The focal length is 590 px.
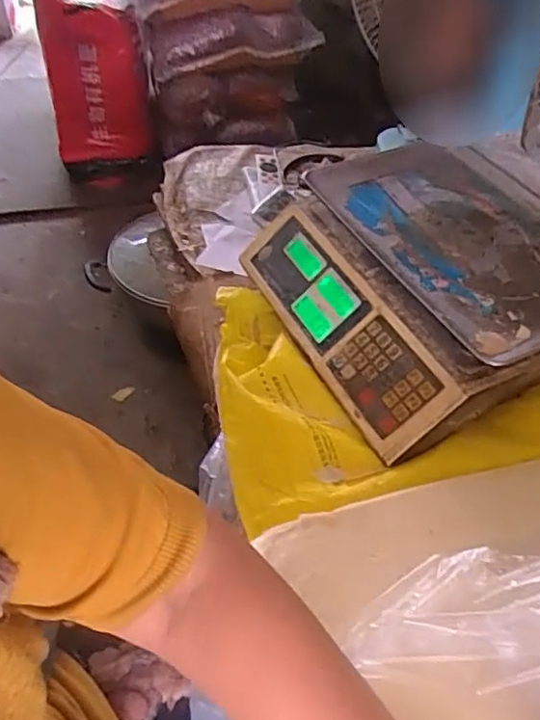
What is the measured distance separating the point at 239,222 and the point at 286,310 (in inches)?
10.61

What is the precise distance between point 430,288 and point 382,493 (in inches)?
8.24

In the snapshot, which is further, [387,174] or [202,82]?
[202,82]

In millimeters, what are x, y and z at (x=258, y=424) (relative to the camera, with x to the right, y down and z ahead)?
(-11, 63, 566)

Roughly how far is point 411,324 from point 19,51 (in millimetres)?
2483

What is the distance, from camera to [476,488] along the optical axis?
507 mm

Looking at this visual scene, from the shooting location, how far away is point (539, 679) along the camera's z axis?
325 millimetres

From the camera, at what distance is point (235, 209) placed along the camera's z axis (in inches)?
35.64

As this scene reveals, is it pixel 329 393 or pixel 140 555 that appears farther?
pixel 329 393

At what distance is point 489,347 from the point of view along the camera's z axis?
0.527m

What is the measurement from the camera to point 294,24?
5.270 feet

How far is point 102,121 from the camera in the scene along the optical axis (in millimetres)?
1658

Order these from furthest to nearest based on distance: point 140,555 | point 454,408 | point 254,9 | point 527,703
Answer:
point 254,9
point 454,408
point 527,703
point 140,555

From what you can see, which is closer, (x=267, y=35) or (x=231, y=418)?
(x=231, y=418)

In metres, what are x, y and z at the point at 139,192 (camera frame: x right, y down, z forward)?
(-0.401, -0.513, 1.803)

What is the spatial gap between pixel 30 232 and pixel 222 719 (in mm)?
1467

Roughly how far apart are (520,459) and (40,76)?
2.316 meters

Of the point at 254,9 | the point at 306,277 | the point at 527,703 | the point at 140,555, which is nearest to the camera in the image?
the point at 140,555

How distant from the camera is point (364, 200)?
673 millimetres

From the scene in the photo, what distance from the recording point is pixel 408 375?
554 mm

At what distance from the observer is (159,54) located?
158.3cm

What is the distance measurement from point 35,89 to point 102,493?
225.6cm

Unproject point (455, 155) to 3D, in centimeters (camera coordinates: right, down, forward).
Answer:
(22.9, -25.2, 73.2)
